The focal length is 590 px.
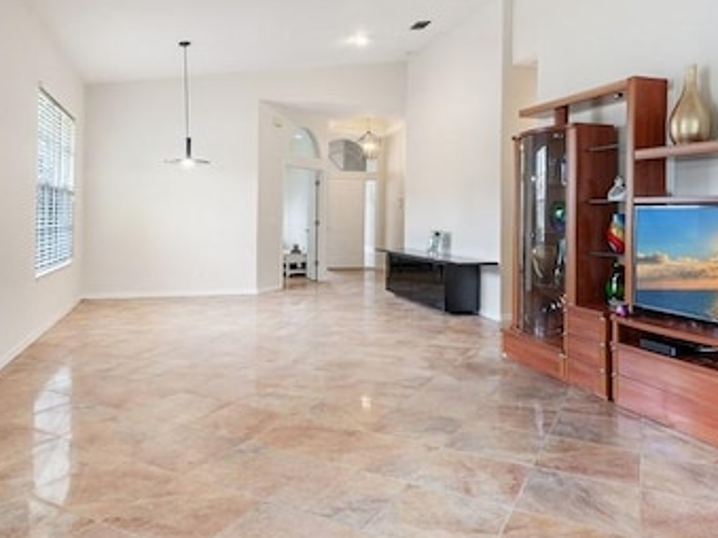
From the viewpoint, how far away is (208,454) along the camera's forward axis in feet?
9.82

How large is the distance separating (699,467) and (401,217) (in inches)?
380

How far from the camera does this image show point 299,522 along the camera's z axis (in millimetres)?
2372

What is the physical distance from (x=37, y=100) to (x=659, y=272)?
5466 mm

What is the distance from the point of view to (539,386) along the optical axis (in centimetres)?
423

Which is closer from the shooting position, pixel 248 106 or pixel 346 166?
pixel 248 106

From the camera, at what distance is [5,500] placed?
248 cm

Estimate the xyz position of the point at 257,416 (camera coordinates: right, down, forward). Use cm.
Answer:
(-62, 88, 356)

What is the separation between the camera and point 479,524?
2.38m

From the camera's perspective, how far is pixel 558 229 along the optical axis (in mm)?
4618

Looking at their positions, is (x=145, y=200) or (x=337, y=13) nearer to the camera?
(x=337, y=13)

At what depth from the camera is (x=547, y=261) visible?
15.6ft

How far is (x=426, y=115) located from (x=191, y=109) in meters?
3.41

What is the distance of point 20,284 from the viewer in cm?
505

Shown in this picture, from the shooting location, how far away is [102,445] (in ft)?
10.0

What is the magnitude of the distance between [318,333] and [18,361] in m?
2.69

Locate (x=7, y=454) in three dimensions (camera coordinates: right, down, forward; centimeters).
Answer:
(-176, 92, 294)

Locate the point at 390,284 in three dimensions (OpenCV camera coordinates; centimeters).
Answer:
(46, 22, 887)

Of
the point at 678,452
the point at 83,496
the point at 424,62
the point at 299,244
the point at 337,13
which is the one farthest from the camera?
the point at 299,244

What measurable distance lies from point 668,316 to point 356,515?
8.04 feet

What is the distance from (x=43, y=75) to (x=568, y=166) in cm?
498

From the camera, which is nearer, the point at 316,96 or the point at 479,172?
the point at 479,172

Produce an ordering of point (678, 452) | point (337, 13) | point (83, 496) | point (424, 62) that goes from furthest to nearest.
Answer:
point (424, 62) → point (337, 13) → point (678, 452) → point (83, 496)
